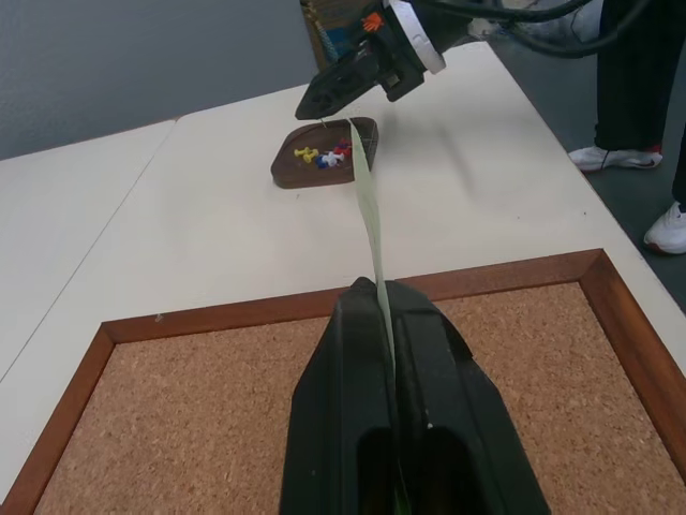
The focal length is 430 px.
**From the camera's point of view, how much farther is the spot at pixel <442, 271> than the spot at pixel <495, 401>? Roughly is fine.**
about 0.16 meters

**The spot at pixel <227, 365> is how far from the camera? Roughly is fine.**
about 0.22 meters

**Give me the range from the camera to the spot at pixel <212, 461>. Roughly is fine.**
about 0.18 meters

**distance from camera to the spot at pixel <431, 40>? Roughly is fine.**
about 0.27 meters

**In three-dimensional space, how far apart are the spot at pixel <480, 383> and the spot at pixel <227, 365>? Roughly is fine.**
about 0.18 meters

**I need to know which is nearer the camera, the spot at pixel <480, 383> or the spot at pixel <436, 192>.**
the spot at pixel <480, 383>

